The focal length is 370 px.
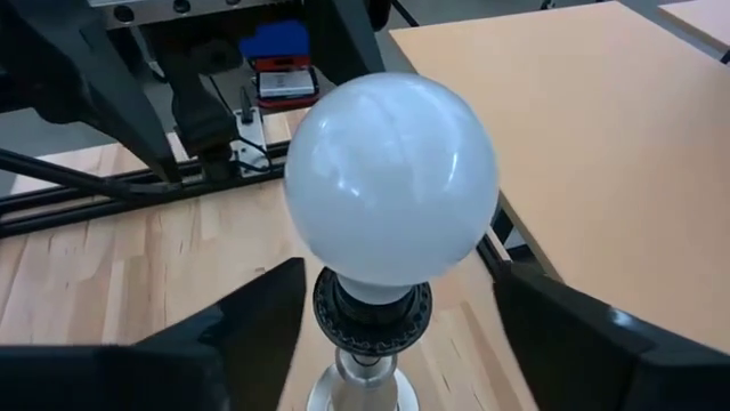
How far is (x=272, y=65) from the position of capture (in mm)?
2138

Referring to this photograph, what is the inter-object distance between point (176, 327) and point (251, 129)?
2.362 feet

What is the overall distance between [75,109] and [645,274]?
65.5cm

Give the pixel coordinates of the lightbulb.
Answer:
[391,177]

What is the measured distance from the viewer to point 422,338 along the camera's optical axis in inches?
19.13

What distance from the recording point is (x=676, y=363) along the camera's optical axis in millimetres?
52

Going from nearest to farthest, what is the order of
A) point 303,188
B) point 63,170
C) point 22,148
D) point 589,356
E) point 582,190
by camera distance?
point 589,356, point 303,188, point 63,170, point 582,190, point 22,148

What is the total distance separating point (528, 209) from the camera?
1.969 ft

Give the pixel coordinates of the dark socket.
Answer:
(371, 307)

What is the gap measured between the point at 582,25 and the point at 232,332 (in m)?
1.247

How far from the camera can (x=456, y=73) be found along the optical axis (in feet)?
2.796

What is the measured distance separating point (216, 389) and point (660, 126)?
939mm

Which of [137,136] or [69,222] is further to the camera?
[69,222]

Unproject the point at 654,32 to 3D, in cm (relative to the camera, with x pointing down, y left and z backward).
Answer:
(-47.3, -77.7, -99.1)

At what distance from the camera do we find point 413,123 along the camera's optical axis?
87 millimetres

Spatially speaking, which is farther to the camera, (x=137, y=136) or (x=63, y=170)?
(x=63, y=170)

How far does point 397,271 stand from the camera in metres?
0.091

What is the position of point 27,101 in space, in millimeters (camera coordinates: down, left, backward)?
(-44, 140, -151)

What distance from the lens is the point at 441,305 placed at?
1.688ft
